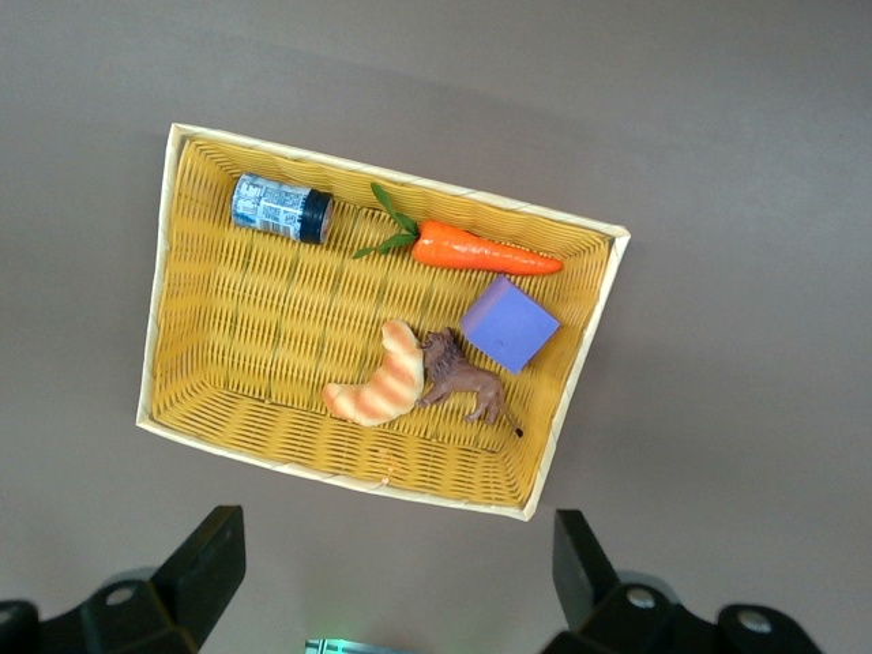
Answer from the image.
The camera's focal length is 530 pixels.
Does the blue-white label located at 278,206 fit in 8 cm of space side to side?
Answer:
Yes.
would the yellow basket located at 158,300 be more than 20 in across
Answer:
No.
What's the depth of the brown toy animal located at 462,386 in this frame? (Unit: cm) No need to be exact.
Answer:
I'd say 51 cm.
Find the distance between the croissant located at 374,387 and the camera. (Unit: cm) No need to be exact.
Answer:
The camera is 51 cm from the croissant located at 374,387.
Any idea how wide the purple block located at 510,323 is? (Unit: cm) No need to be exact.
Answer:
7 cm or so.
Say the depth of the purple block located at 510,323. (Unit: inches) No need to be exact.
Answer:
Maybe 18 in.
